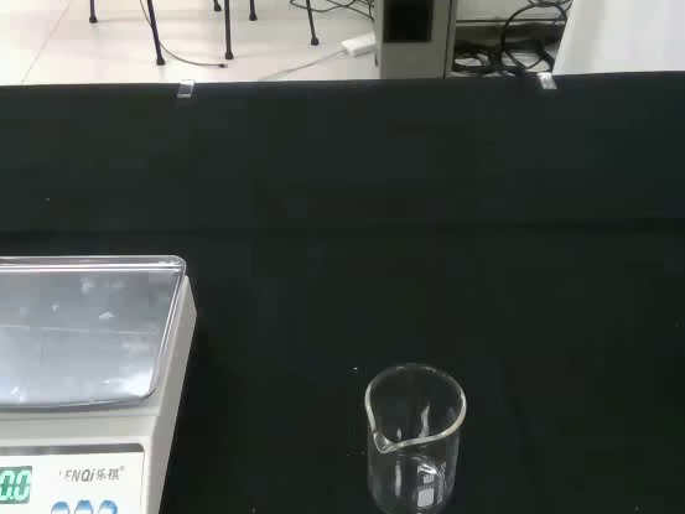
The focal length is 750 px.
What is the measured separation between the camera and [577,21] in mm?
1856

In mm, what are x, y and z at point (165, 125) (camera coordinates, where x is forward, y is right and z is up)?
(957, -222, 165)

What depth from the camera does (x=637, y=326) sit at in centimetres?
68.6

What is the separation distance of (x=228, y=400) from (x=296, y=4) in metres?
2.484

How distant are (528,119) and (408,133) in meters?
0.157

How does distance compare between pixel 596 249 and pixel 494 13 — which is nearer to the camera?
pixel 596 249

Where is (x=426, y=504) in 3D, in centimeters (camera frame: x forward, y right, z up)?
(53.4, 5.9, -17.5)

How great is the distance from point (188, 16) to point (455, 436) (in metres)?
2.565

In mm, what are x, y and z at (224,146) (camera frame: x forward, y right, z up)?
(919, -142, 134)

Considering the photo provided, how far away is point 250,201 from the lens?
83.4 centimetres

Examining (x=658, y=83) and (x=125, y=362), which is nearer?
(x=125, y=362)

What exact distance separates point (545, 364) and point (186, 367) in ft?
1.014

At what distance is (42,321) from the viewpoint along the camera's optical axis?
598 millimetres

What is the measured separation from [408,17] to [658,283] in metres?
1.546

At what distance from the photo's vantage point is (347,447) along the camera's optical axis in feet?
1.934

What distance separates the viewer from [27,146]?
921mm

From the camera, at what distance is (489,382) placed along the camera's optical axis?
63.8 cm

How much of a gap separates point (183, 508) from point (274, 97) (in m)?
0.604

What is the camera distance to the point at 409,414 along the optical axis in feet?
1.796

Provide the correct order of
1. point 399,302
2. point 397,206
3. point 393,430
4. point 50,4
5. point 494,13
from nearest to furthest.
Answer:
point 393,430, point 399,302, point 397,206, point 494,13, point 50,4

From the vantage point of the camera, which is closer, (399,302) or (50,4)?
(399,302)

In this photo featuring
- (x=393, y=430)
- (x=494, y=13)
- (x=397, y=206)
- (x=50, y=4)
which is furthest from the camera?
(x=50, y=4)

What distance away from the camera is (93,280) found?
0.633m
